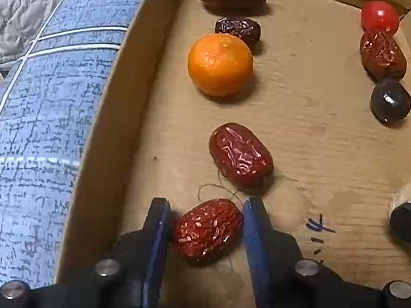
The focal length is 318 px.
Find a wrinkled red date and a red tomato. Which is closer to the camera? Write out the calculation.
Wrinkled red date: pixel (208, 230), depth ~ 10.9 cm
Red tomato: pixel (380, 17), depth ~ 19.2 cm
Comparison: 10.9 < 19.2
Closer: wrinkled red date
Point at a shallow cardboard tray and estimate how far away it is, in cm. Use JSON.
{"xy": [128, 59], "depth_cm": 13.2}
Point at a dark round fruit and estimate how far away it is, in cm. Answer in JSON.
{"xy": [391, 101], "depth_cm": 15.4}
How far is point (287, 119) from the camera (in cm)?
15.7
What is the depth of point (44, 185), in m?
0.121
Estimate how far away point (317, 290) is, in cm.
6.6
